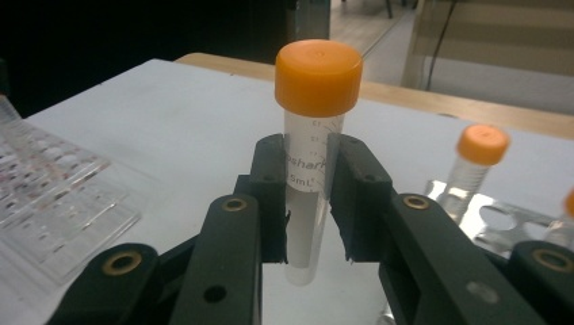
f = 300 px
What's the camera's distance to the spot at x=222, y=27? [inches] 53.6
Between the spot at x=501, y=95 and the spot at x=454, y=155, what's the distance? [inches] 72.3
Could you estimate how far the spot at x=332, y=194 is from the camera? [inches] 3.6
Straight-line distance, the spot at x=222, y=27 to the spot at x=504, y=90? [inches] 66.8
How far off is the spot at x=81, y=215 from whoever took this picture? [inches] 9.7
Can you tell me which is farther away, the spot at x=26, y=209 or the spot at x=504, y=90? spot at x=504, y=90
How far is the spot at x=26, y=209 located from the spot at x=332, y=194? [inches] 8.6
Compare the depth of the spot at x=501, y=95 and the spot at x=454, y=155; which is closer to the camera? spot at x=454, y=155
